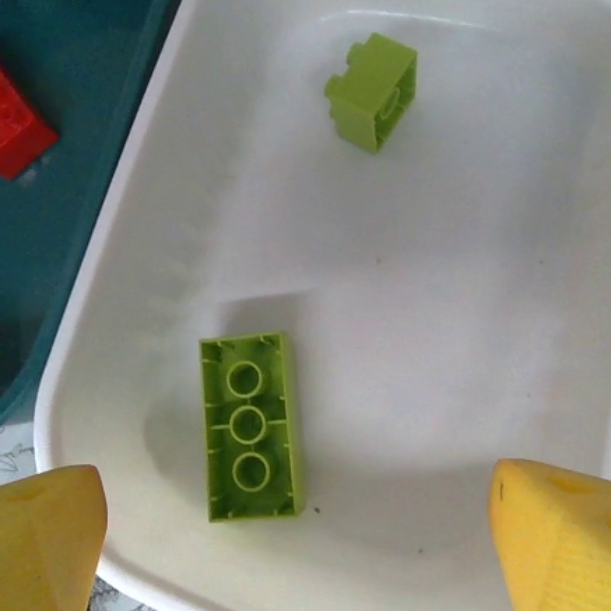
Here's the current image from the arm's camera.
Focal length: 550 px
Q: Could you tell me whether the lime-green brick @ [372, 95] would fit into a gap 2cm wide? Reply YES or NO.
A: NO
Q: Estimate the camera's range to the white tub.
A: roughly 20.9cm
